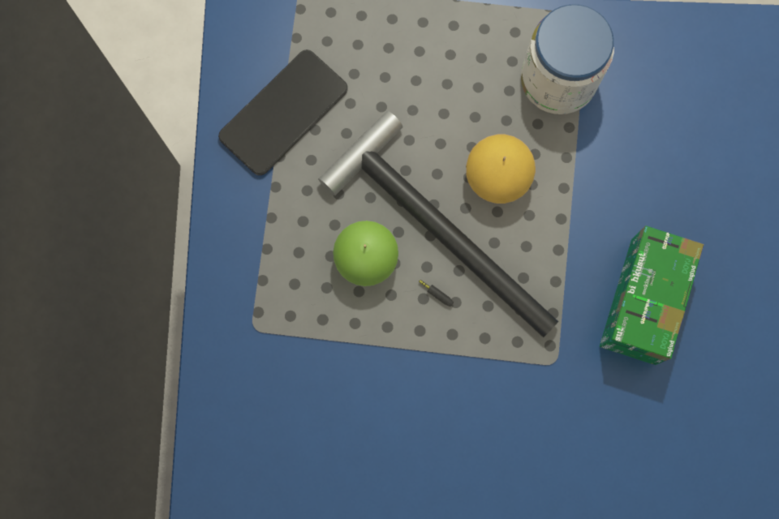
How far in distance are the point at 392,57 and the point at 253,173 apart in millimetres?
210

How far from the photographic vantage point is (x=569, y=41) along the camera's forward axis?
3.762 ft

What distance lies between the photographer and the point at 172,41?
2154 millimetres

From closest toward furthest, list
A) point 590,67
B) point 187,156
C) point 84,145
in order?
point 590,67 < point 84,145 < point 187,156

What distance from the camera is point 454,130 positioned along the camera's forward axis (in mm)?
1250

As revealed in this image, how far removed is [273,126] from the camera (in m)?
1.24

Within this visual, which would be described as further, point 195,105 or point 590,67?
point 195,105

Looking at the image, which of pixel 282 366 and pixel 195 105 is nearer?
pixel 282 366

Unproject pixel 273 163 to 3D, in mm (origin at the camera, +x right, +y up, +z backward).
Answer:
(-131, 109, -1236)

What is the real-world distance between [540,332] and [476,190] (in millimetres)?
169

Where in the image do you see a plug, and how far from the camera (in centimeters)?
[438,293], 120.4 centimeters

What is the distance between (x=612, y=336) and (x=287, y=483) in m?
0.38

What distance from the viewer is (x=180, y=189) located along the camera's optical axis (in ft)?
6.88

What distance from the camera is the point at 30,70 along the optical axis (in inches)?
48.86

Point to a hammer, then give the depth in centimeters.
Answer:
(430,218), 120.5 centimeters

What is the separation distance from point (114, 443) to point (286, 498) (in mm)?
589

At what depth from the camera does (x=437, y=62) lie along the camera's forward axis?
4.154 feet

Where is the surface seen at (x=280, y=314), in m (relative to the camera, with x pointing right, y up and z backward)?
(-0.121, -0.061, -1.210)

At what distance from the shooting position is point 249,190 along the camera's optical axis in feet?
4.07
